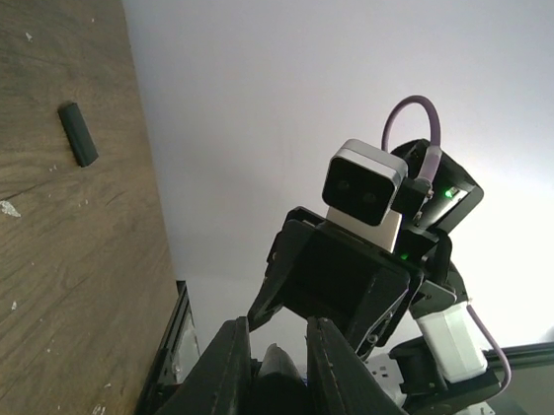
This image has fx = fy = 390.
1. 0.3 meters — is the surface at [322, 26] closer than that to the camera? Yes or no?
No
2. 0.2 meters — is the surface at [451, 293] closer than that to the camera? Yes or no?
No
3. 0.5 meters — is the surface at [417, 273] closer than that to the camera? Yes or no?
Yes
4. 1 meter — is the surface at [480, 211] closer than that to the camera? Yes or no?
Yes
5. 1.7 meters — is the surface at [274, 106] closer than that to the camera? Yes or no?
Yes
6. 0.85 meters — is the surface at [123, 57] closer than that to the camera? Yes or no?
Yes
